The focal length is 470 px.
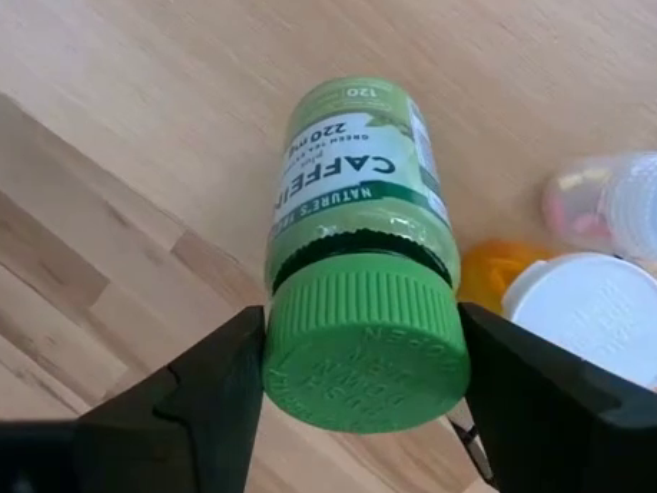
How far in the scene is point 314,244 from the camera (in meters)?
0.098

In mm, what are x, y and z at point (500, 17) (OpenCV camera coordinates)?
(64, -85, 172)

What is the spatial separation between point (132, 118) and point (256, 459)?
27.5cm

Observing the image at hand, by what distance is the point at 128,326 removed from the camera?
0.337 metres

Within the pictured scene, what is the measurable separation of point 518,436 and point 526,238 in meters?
0.124

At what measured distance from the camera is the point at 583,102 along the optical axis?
0.582ft

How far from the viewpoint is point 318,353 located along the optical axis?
0.085 metres

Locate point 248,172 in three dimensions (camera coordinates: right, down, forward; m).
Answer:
(-0.031, -0.029, 0.181)

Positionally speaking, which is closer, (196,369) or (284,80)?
(196,369)

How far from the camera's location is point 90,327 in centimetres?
33.7

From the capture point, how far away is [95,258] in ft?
1.082

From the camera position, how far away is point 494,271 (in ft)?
0.553

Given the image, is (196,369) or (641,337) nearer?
(196,369)

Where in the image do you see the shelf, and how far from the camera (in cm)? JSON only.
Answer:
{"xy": [112, 115], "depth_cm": 17.6}

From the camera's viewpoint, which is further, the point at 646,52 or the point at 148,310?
the point at 148,310

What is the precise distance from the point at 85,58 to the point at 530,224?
184 millimetres

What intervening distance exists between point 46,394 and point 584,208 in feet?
1.226

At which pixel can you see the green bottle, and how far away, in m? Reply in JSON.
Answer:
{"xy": [358, 166], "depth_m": 0.110}

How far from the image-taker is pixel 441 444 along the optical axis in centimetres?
35.0
